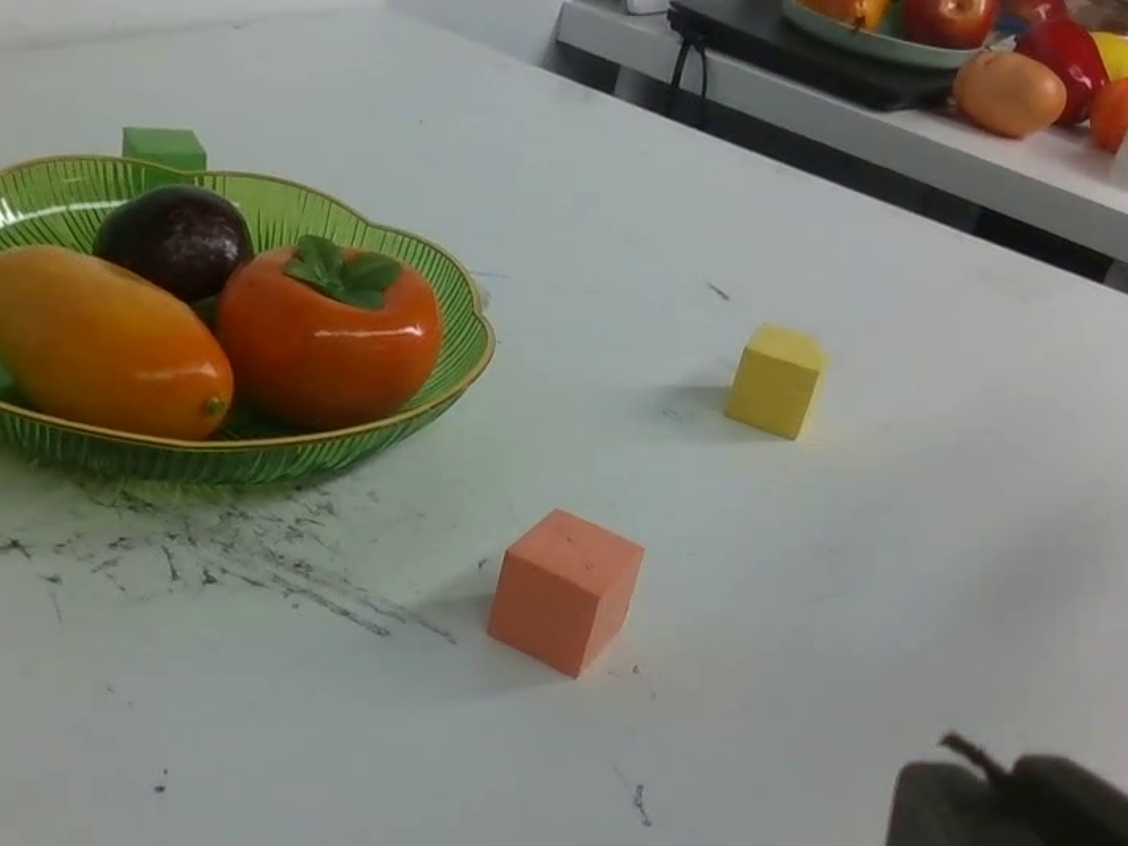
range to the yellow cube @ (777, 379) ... 66.4 cm
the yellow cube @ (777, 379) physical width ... 3.7 cm
